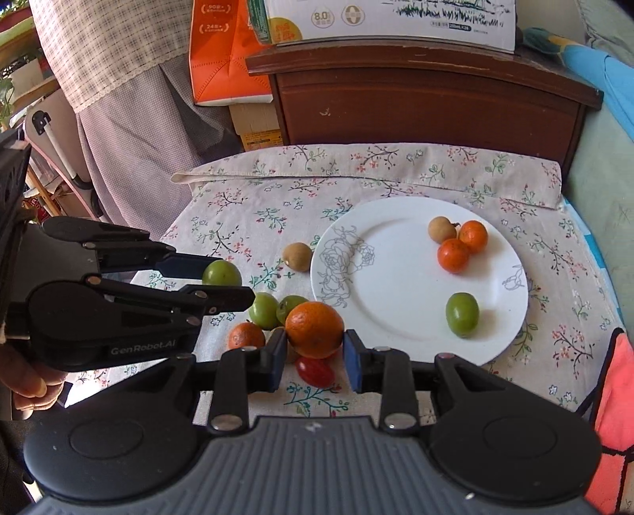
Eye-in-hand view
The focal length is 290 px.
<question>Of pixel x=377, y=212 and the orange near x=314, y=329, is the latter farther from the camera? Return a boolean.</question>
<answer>False</answer>
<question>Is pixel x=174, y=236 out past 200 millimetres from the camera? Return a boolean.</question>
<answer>True</answer>
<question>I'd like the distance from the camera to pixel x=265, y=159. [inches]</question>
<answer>About 16.2 inches.</answer>
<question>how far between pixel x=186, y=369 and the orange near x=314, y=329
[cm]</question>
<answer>About 7.1 centimetres.</answer>
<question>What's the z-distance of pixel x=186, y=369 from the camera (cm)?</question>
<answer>About 7.8 centimetres.</answer>
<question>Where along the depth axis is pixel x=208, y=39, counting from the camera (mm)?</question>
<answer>About 401 millimetres.</answer>
